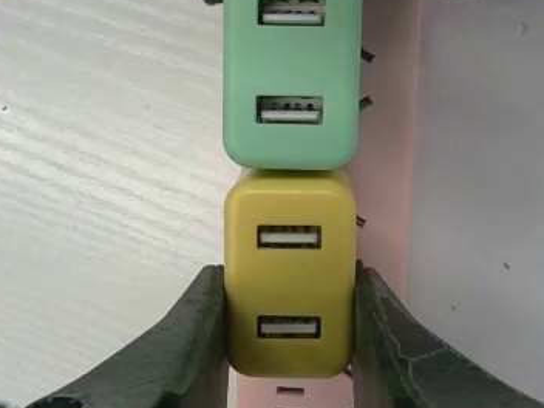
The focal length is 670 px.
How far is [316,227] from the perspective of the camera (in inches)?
5.06

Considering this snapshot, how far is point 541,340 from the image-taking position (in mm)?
203

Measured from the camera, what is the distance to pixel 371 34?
193mm

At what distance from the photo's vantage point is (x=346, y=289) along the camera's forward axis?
0.129m

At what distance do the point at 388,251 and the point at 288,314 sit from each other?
79 millimetres

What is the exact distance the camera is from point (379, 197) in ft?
0.655

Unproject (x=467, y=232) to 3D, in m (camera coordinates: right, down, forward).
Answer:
(0.059, 0.009, 0.200)

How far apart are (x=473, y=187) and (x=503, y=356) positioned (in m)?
0.054

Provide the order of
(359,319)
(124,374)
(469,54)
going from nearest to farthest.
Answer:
1. (124,374)
2. (359,319)
3. (469,54)

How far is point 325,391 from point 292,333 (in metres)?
0.064

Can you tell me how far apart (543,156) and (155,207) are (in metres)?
0.117

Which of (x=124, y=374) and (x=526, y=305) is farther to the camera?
(x=526, y=305)

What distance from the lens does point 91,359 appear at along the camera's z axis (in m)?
0.215

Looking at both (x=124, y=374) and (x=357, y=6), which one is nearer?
(x=124, y=374)

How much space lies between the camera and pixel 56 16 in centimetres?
19.9

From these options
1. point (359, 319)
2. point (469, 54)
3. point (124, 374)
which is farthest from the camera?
point (469, 54)

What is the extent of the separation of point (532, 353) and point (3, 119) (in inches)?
6.98

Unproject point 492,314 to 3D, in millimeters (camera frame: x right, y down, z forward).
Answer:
(68, 34, 203)

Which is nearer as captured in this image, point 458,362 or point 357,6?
point 458,362

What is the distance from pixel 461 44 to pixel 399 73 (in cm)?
2.0

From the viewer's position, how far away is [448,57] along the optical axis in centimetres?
19.3

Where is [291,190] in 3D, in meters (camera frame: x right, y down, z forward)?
(0.004, -0.002, 0.127)

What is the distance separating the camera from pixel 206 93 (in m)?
0.199
